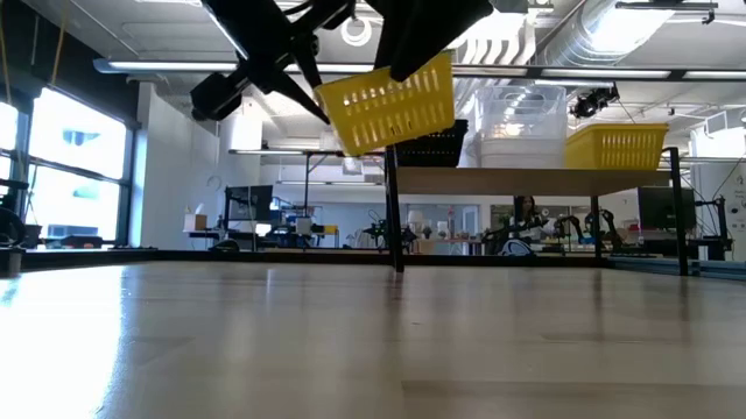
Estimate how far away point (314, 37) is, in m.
0.354
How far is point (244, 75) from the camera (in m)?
0.375
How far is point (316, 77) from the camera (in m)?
0.370
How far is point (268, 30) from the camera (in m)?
0.349
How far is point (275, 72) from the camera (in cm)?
35.6
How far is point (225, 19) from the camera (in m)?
0.351
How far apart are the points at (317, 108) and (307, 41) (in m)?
0.063
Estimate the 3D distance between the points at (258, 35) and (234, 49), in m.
0.094
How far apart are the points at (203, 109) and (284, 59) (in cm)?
13.4
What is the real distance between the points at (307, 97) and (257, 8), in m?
0.088
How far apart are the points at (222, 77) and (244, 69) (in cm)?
3.2
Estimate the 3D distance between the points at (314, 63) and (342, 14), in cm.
8.2
